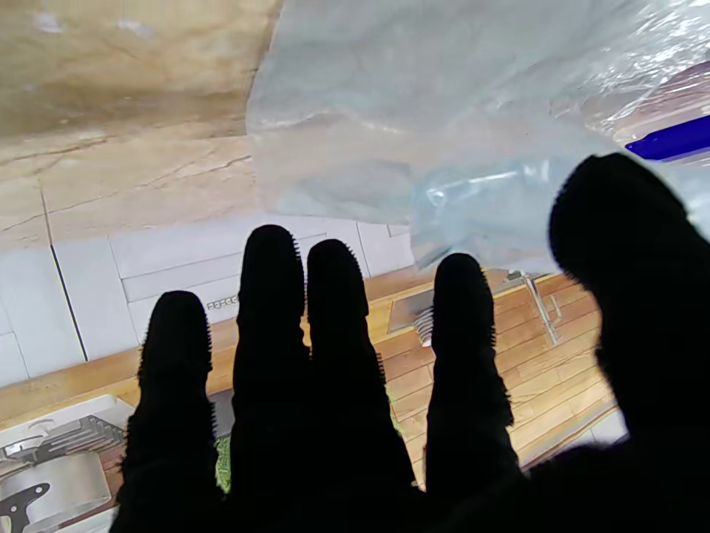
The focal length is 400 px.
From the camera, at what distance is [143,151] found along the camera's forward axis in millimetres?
202

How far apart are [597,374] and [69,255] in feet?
2.70

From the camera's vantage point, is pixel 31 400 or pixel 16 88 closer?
pixel 16 88

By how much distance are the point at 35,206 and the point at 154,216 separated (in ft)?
0.39

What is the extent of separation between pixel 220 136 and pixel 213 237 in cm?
29.4

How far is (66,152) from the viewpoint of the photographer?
18.1 cm

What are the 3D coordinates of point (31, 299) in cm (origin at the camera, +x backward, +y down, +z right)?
(-39.7, 3.3, -32.5)

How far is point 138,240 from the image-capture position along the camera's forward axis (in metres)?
0.44

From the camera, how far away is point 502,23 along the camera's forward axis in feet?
0.46

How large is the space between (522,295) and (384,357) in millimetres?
293

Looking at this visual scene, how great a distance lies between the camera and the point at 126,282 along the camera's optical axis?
438mm

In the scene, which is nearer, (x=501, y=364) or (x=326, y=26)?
(x=326, y=26)

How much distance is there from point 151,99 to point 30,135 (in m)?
0.05

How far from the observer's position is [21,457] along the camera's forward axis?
392 millimetres

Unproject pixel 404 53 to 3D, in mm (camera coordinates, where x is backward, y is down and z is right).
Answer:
(-142, -75, 17)

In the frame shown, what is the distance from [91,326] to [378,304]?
34.8 cm

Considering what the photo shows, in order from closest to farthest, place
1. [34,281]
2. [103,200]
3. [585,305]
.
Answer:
[103,200], [34,281], [585,305]

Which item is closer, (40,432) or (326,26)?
(326,26)

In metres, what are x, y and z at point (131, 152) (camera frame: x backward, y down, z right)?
(-0.201, -0.057, -0.113)

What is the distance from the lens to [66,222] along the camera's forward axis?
1.031 feet

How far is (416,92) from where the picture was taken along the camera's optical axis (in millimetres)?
165

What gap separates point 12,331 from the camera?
15.38 inches

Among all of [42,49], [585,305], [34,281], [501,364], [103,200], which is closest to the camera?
[42,49]
